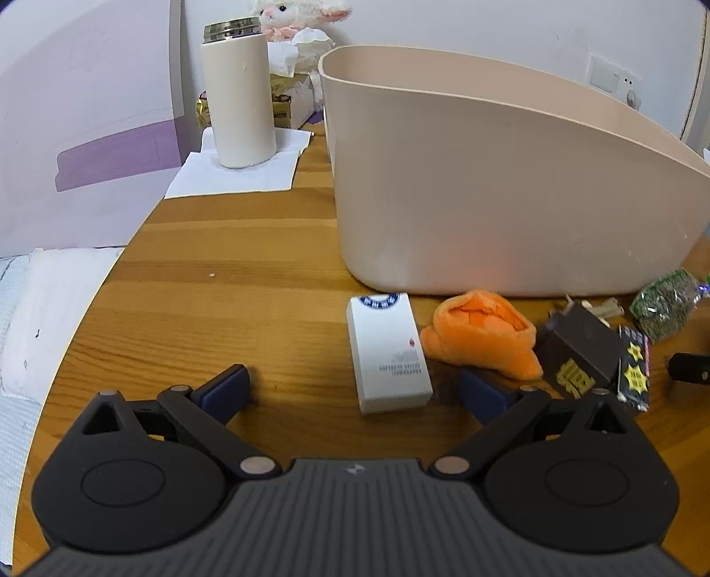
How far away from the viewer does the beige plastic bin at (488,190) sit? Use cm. 12.7 cm.
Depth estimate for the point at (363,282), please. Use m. 0.193 m.
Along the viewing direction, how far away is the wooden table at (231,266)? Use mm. 213 mm.
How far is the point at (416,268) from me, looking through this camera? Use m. 0.168 m.
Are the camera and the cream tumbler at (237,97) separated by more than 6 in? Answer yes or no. Yes.
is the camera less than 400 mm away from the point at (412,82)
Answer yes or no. Yes.
